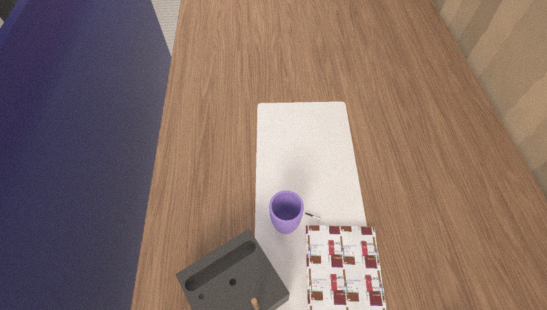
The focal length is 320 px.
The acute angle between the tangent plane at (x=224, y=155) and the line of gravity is 90°.
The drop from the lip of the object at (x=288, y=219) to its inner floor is 7.8 centimeters.
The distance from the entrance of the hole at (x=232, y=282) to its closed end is 1.4 centimeters.
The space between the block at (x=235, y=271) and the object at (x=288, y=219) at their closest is 4.5 centimeters.
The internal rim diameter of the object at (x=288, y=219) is 5.3 centimeters.
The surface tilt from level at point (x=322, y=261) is 0°.
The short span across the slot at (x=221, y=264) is 2.2 centimeters.
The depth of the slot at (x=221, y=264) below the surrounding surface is 1.9 centimeters.
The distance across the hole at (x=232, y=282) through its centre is 1.1 centimeters.
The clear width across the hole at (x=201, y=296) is 0.9 centimeters.
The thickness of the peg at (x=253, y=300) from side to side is 0.7 centimeters.
